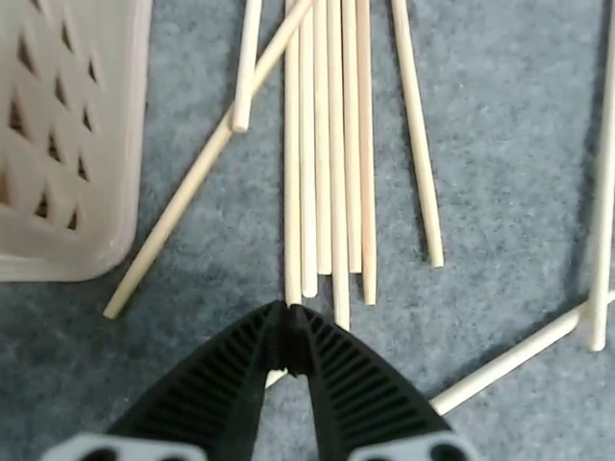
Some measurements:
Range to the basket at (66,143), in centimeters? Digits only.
11

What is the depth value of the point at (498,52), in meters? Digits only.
0.17

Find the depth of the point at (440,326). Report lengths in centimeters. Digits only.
15

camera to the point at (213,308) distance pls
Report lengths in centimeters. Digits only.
15

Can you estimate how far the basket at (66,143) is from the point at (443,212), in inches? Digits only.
5

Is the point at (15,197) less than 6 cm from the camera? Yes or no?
no

